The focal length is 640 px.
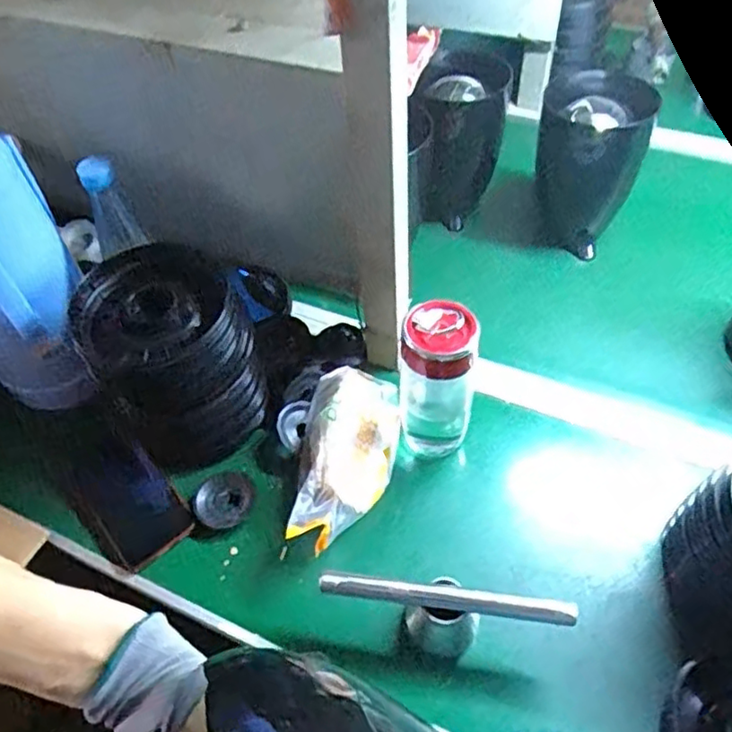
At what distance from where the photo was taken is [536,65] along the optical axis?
3.381 feet

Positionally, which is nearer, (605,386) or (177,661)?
(177,661)

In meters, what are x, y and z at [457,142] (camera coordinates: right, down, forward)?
(0.121, -0.294, 0.833)

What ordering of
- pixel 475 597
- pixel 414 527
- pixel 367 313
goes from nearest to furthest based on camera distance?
pixel 475 597 < pixel 414 527 < pixel 367 313

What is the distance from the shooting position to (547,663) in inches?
21.19

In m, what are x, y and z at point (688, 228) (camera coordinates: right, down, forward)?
(0.443, -0.189, 0.873)

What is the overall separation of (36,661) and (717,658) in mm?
498

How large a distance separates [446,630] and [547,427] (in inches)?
9.88

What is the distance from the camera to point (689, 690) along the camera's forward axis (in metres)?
0.509

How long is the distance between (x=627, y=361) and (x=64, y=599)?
2.080 ft

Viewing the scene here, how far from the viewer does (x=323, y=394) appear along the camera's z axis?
2.174 ft

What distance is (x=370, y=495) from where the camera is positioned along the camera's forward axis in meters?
0.601

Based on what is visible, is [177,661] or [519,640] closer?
[177,661]

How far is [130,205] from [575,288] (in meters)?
0.596

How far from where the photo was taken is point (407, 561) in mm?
595

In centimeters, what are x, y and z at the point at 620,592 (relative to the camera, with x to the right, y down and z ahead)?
(22.7, 20.2, 56.6)

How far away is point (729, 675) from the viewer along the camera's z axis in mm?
504

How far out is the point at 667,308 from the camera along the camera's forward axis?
0.793 meters

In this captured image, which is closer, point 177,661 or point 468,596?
point 177,661

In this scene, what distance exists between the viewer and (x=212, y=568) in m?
0.597

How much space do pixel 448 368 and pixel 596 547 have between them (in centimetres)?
23.1

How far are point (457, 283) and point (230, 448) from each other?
35.3 centimetres

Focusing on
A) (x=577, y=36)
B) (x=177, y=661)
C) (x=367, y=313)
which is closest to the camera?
(x=177, y=661)
